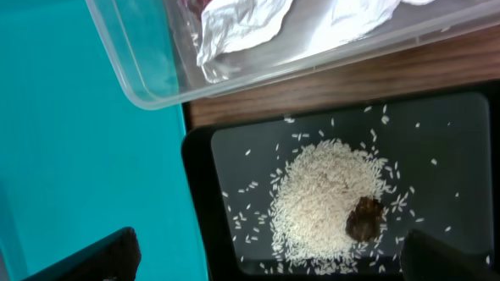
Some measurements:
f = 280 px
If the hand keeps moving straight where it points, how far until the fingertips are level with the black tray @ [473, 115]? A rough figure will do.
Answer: 14 cm.
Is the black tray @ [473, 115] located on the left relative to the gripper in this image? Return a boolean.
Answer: False
